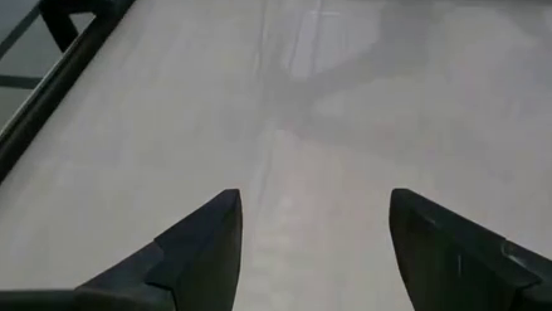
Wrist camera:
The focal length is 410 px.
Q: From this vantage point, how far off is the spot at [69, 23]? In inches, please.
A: It's 20.3 in away.
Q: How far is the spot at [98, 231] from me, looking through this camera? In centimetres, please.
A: 34.5 cm from the camera.
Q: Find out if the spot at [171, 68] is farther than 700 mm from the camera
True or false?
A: false
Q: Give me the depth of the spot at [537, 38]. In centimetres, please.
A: Close to 44.4 cm.
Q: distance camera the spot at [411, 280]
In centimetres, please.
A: Roughly 9.3 cm from the viewpoint.
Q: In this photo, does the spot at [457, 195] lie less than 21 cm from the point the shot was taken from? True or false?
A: false
